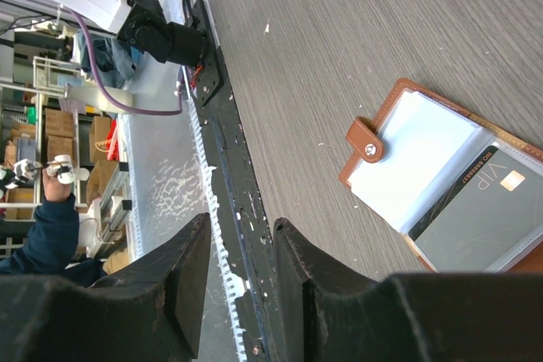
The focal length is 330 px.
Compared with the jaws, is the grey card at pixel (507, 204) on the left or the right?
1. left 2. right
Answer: 2
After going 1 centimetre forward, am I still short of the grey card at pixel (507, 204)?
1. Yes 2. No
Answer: 1
